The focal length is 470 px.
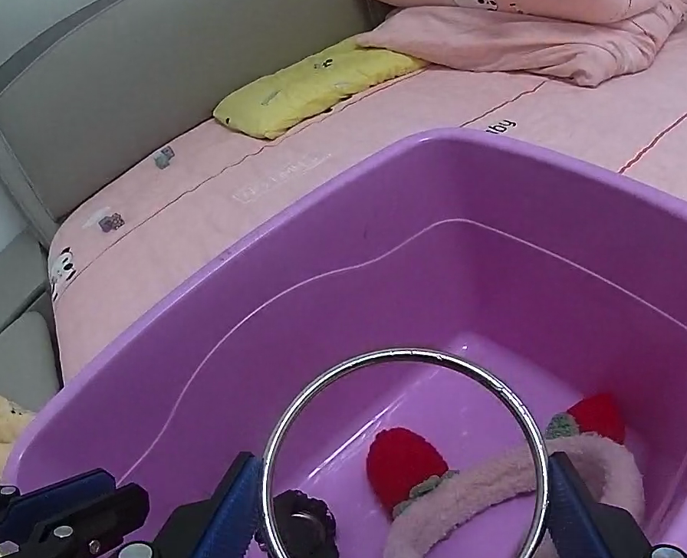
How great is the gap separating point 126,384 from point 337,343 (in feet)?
0.477

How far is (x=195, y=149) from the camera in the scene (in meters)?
0.891

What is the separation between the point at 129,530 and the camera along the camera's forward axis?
0.146m

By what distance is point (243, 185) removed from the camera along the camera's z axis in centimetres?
71.8

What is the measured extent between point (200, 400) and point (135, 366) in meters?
0.050

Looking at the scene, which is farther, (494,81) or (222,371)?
(494,81)

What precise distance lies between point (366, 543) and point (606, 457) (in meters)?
0.173

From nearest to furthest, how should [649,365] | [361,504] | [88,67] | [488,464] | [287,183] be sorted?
[649,365] → [488,464] → [361,504] → [287,183] → [88,67]

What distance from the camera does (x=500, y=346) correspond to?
371 millimetres

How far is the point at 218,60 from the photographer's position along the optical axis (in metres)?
0.935

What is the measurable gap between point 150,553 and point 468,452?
0.292 metres

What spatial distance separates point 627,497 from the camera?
0.205 metres

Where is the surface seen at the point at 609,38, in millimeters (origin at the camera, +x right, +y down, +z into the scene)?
(471, -475, 699)

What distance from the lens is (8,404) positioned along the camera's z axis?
0.463 m

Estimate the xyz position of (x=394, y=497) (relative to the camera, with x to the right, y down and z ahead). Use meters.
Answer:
(0.032, 0.143, 0.286)

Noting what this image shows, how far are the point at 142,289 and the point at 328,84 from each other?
53.7 centimetres

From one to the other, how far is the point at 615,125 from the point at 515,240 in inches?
18.65

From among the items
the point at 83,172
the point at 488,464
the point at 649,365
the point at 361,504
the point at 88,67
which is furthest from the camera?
the point at 83,172

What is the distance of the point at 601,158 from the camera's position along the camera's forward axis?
1.803ft

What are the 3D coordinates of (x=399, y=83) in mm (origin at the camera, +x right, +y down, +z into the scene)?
(101, -393, 883)

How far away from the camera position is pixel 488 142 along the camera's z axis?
10.96 inches

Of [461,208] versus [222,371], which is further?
[461,208]
